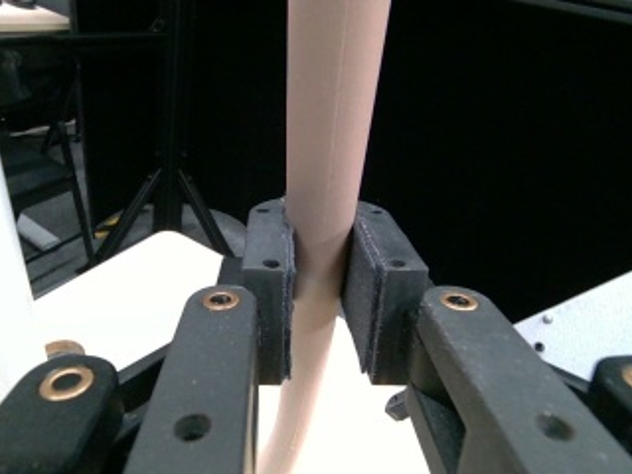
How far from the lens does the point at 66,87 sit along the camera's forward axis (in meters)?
1.04

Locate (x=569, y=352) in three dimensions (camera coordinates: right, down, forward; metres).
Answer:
(0.123, 0.056, 0.216)

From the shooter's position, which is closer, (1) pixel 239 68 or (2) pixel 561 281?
(2) pixel 561 281

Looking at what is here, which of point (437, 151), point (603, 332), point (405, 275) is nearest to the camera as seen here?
point (405, 275)

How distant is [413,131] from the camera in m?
1.11

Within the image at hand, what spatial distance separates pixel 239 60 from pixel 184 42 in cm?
17.6

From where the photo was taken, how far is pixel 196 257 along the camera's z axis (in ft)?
1.93

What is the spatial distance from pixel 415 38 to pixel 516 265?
0.61 metres

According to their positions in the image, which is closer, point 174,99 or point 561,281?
point 561,281

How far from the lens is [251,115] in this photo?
52.88 inches

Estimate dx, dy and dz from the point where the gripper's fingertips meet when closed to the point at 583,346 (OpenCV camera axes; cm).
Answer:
(12.7, 5.1, 10.3)

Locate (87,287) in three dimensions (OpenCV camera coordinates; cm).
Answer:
(-27.4, 6.0, 49.5)

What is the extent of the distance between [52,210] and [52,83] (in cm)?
79.3

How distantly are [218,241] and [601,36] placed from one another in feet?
3.81

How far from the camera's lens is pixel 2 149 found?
3.618ft

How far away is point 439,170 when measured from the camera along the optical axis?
1.12 m

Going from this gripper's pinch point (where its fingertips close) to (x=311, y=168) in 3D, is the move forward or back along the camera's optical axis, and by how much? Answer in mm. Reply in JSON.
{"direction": "back", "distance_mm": 26}

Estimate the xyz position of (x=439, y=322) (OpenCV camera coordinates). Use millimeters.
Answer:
(20, 14, 70)

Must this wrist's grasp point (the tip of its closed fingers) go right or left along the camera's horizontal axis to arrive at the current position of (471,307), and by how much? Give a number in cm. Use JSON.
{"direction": "right", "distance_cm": 2.4}

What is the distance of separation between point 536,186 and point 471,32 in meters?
0.38

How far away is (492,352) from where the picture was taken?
2.48 inches

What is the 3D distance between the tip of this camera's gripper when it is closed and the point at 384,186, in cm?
112.5

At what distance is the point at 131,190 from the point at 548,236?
1322 millimetres

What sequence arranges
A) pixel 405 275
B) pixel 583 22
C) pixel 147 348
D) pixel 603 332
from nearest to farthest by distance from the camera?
pixel 405 275
pixel 603 332
pixel 147 348
pixel 583 22

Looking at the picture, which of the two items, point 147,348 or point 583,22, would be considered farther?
point 583,22

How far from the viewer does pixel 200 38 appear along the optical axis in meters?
1.32

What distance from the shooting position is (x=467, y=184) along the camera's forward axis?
1.10 metres
